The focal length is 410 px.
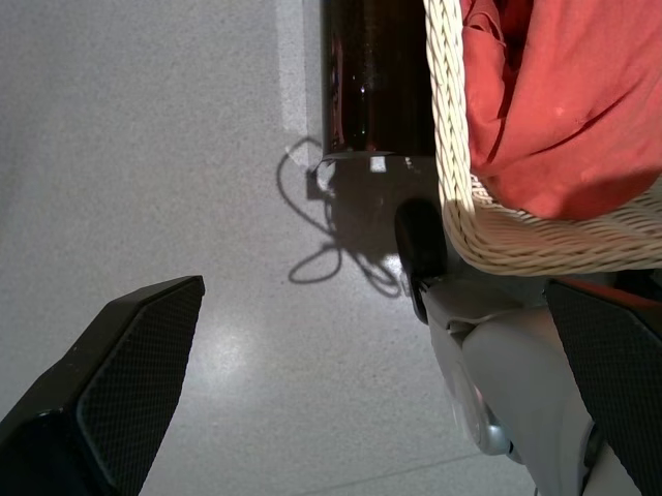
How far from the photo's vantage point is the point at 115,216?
25.87 inches

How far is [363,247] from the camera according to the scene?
62.4 centimetres

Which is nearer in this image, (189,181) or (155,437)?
(155,437)

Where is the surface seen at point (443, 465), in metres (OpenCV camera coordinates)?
(0.193, 0.362, 0.680)

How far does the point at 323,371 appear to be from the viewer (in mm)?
671

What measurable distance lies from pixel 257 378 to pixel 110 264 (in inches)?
12.36

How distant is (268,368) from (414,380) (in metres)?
0.242

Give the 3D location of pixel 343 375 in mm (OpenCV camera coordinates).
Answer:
(24, 204, 668)

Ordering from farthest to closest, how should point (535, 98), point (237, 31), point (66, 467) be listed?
point (237, 31) → point (535, 98) → point (66, 467)

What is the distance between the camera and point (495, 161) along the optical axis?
0.823 ft

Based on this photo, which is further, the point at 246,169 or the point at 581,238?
the point at 246,169

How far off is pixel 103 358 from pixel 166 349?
0.065 feet

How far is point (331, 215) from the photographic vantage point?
2.033 feet

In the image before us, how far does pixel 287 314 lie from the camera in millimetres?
659

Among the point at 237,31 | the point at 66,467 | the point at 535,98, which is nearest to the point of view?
the point at 66,467

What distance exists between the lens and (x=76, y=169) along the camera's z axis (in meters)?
0.649

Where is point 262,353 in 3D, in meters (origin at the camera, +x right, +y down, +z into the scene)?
(-0.112, 0.171, 0.678)

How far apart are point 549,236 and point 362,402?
20.01 inches

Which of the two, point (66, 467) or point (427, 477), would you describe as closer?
point (66, 467)

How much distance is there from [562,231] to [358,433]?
55.1 centimetres

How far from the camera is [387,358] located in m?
0.653

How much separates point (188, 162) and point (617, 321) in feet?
2.049

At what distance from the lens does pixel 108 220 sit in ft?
2.166
